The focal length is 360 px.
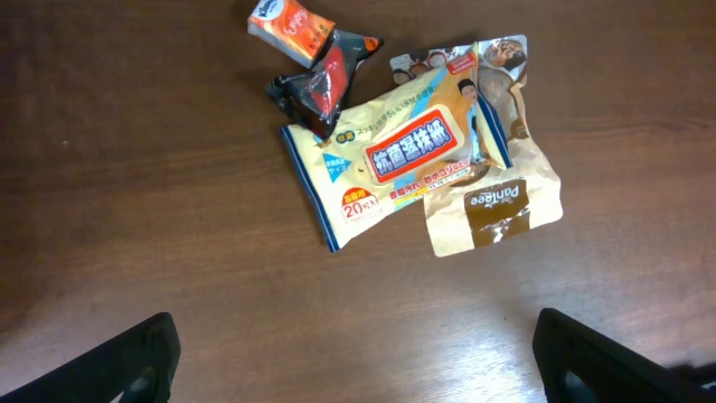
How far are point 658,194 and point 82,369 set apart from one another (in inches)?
24.00

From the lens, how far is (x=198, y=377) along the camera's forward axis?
34.7 centimetres

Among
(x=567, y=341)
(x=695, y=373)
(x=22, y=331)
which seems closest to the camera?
(x=567, y=341)

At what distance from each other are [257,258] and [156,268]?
0.10m

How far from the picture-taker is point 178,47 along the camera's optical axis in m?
0.37

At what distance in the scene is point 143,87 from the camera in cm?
35.6

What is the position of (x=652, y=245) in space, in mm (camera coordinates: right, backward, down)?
(384, -469, 57)

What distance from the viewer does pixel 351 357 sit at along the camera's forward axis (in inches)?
14.91

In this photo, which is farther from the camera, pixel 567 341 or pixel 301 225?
pixel 301 225

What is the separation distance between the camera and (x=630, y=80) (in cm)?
48.1

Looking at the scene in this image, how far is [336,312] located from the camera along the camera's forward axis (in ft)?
1.24

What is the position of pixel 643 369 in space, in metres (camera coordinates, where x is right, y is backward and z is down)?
(0.050, -0.063, 0.030)

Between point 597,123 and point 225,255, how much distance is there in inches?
18.86

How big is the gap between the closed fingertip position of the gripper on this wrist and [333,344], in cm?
30.4

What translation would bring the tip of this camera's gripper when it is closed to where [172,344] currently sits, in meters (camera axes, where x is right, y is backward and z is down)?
(-0.048, 0.001, 0.003)

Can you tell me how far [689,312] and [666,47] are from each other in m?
0.36

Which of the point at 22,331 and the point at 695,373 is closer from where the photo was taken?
the point at 22,331

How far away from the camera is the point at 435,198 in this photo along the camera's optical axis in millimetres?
400

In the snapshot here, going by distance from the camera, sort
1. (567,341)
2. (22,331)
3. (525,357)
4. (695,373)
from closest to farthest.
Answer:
1. (567,341)
2. (22,331)
3. (525,357)
4. (695,373)

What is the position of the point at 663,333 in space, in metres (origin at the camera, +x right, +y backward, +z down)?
(0.394, -0.464, 0.169)

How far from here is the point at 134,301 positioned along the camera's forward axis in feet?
1.12

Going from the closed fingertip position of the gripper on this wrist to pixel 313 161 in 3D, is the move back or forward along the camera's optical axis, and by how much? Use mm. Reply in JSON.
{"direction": "forward", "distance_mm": 270}

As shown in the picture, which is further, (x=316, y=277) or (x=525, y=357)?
(x=525, y=357)

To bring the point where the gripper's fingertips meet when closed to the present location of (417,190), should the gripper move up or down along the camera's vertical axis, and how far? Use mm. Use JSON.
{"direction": "up", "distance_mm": 44}

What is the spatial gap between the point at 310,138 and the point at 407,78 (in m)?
0.13

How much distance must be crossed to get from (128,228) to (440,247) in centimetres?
31.8

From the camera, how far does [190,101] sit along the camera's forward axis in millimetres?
365
